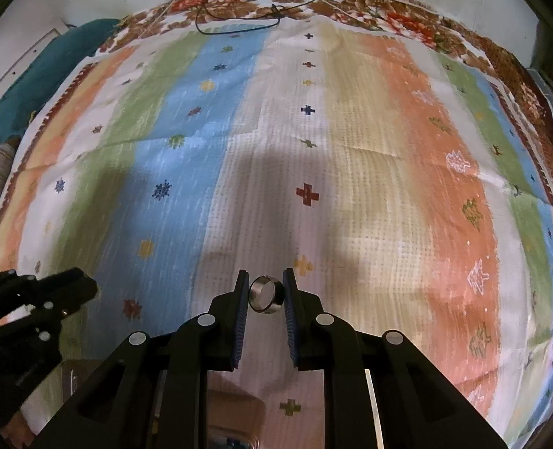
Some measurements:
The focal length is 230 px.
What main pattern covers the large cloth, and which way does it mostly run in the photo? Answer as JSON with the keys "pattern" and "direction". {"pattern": "stripes", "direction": "top to bottom"}
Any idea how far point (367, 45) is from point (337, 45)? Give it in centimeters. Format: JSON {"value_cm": 7.0}
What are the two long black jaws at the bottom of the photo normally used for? They are used for gripping and holding objects.
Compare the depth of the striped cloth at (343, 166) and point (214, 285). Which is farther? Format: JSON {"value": "striped cloth at (343, 166)"}
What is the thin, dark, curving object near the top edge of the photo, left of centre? A black cord or wire
